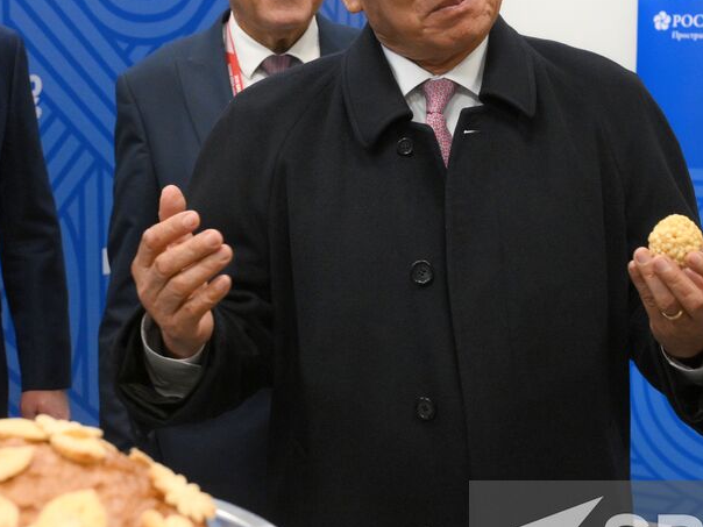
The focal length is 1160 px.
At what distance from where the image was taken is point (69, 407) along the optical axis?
3396 mm

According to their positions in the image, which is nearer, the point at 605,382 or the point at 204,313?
the point at 204,313

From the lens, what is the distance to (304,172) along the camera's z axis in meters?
1.59

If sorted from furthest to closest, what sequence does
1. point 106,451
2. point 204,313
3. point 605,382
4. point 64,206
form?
point 64,206
point 605,382
point 204,313
point 106,451

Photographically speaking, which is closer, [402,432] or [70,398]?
[402,432]

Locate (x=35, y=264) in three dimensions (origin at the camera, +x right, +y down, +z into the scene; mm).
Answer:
(-696, 0, 2616)

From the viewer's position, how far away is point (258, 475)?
88.8 inches

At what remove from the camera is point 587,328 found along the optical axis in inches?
60.5

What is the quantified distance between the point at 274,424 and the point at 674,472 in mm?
2938

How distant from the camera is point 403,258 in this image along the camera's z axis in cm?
153

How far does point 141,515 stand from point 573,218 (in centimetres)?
96

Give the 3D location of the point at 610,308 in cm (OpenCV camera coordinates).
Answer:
(35, 6, 158)

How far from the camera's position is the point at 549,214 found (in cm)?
152

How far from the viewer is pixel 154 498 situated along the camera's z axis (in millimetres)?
730

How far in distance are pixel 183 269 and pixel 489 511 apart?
1.76ft

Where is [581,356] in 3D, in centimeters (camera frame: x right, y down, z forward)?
(30, 12, 154)

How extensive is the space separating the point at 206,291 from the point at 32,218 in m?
1.46

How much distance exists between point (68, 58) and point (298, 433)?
2.07m

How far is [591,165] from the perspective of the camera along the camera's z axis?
1562 millimetres

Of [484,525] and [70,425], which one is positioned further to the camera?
[484,525]

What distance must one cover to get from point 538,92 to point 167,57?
1.04 metres

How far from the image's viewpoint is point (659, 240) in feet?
4.28

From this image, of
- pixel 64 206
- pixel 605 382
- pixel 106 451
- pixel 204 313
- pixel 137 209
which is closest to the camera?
pixel 106 451
